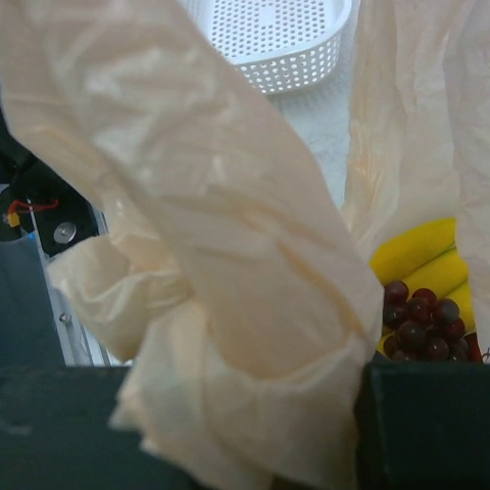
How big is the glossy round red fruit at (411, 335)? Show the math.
Physical size ≈ 2.4 cm
Opposite edges: (405, 323), (418, 349)
Apparent size = √((418 − 405)² + (349 − 323)²) = 29 px
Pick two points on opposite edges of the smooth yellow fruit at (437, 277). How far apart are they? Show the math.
Physical size ≈ 3.5 cm
Opposite edges: (428, 262), (447, 293)
Apparent size = √((447 − 428)² + (293 − 262)²) = 36 px
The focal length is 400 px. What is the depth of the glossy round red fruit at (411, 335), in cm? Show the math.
Distance from the camera = focal length × physical size ÷ apparent size = 400 × 2.4 ÷ 29 = 33.1 cm
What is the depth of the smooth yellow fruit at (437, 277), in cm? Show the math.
Distance from the camera = focal length × physical size ÷ apparent size = 400 × 3.5 ÷ 36 = 38.9 cm
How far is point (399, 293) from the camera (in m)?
0.366
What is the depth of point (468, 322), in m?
0.364
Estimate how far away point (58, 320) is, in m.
0.454
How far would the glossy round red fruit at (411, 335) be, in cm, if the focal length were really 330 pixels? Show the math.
Distance from the camera = focal length × physical size ÷ apparent size = 330 × 2.4 ÷ 29 = 27.3 cm
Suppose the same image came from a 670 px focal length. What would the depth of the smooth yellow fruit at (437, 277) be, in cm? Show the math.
Distance from the camera = focal length × physical size ÷ apparent size = 670 × 3.5 ÷ 36 = 65.1 cm
